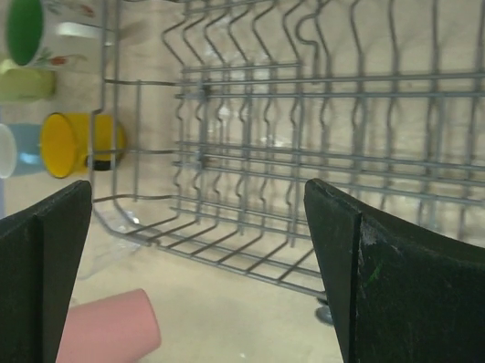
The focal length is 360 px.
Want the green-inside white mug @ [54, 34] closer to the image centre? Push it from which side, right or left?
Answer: left
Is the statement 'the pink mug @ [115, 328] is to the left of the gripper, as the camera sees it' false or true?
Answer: true
